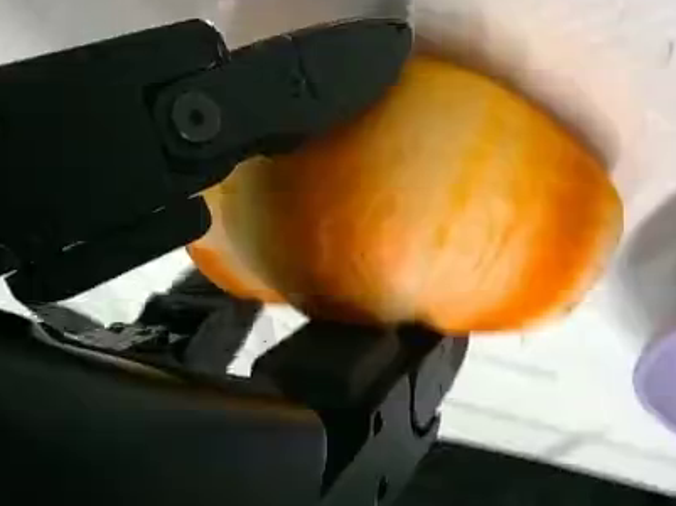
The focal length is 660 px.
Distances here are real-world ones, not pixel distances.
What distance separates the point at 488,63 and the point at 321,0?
0.04m

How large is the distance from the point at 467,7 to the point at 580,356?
0.18 metres

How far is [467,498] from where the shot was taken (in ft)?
2.28

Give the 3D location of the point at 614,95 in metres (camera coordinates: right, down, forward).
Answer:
(0.055, -0.032, 0.133)

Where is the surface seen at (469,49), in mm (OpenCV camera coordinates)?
(26, -41, 132)

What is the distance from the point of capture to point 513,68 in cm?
13.4

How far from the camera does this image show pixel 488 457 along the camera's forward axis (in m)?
0.71

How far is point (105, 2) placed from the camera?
0.485 feet

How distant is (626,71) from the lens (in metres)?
0.13

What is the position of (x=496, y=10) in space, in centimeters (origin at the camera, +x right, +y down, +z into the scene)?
(2.9, -4.5, 12.2)

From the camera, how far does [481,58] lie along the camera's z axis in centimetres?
13.4

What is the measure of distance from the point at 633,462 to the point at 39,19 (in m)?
0.38

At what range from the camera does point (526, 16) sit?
0.12 m

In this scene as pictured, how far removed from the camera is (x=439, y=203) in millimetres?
106

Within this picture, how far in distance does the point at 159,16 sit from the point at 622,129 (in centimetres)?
10.5

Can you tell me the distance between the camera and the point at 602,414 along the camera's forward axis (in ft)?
1.04
